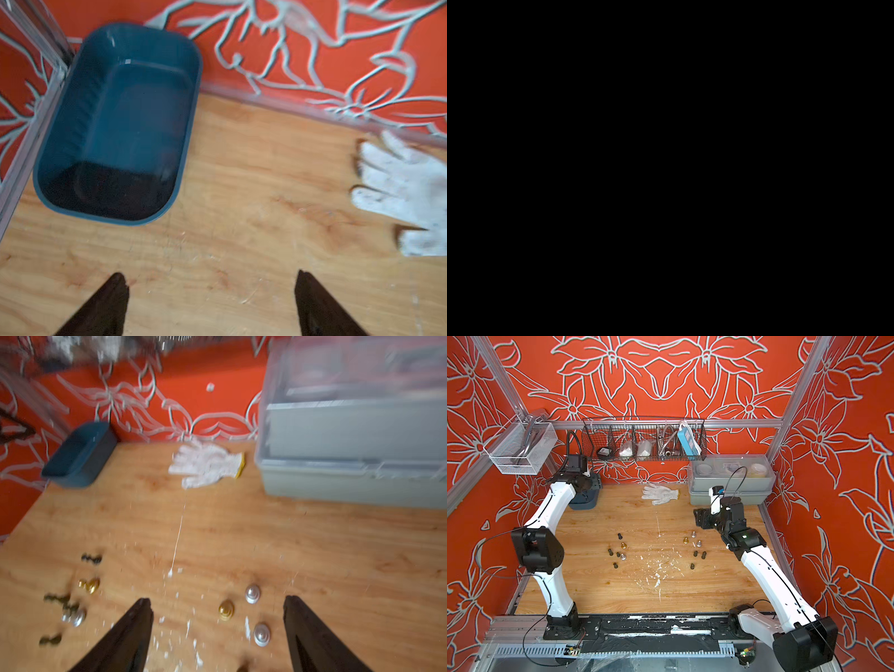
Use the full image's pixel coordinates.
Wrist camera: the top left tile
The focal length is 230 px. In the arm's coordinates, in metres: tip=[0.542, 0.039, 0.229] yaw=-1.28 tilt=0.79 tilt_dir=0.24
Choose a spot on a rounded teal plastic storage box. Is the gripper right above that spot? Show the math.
Rounded teal plastic storage box: pixel (78, 106)
Where the gripper would land: (199, 250)
Gap right in the picture ≈ -0.169 m
Gap up in the picture ≈ 0.175 m
Picture right, in the arm's axes = (cos(yaw), sin(yaw)) = (cos(-1.28), sin(-1.28)) = (0.287, -0.958)
Picture up, in the arm's axes = (-sin(yaw), cos(yaw)) = (0.958, 0.287)
Move = gap right × picture right + gap up × picture up = -0.169 × (0.287, -0.958) + 0.175 × (0.958, 0.287) = (0.119, 0.212) m
Goal = tip + move = (0.542, 0.039) + (0.119, 0.212) = (0.661, 0.251) m
Length of the move = √(0.119² + 0.212²) = 0.243 m
Lined up (within 0.02 m)? 0.243 ≥ 0.02, so no
